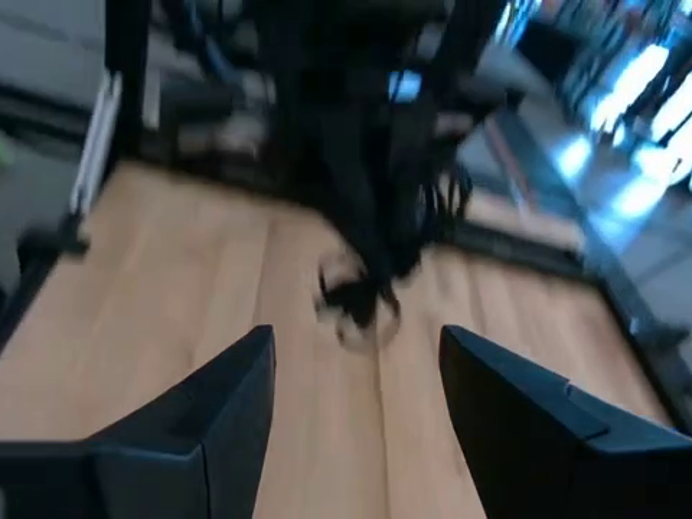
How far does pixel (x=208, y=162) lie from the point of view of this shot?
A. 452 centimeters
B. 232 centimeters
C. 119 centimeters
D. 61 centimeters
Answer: D
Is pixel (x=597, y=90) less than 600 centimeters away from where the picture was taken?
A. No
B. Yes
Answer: B
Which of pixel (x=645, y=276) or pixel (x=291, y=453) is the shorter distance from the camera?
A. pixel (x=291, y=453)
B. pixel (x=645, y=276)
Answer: A
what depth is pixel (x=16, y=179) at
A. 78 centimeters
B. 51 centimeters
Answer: B
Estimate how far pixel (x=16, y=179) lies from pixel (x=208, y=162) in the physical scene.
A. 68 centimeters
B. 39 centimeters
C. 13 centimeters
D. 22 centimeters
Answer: D
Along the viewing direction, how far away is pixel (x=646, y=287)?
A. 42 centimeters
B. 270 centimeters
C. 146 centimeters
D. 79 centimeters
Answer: B
